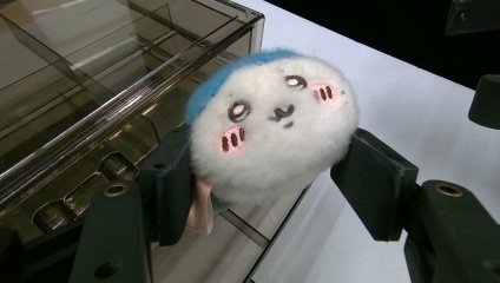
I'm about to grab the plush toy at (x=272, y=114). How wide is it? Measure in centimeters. Something like 5.9 cm.
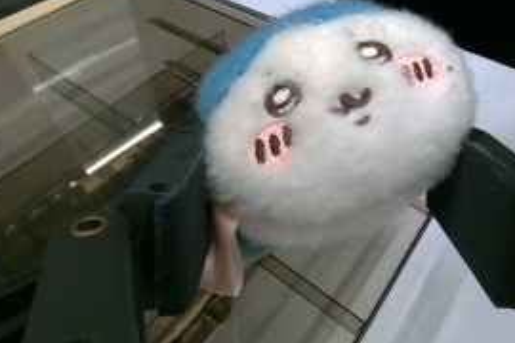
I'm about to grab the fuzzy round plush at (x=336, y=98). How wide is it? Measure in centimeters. Something like 6.0 cm.
